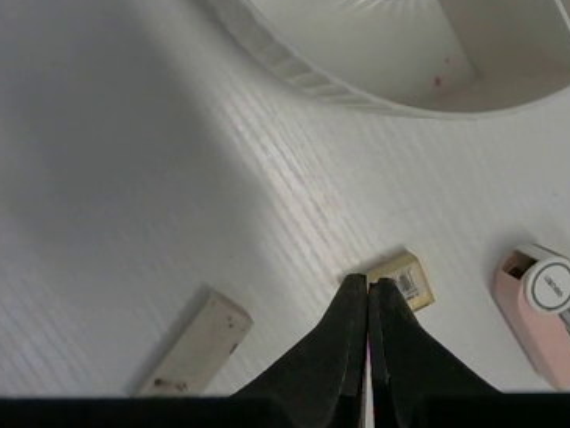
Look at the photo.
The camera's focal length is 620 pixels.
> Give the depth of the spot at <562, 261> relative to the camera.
Around 24.7 cm.
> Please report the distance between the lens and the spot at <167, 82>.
The depth is 23.8 cm.
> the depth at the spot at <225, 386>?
The depth is 25.9 cm.
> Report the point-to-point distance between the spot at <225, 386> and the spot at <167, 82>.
It's about 12.4 cm.
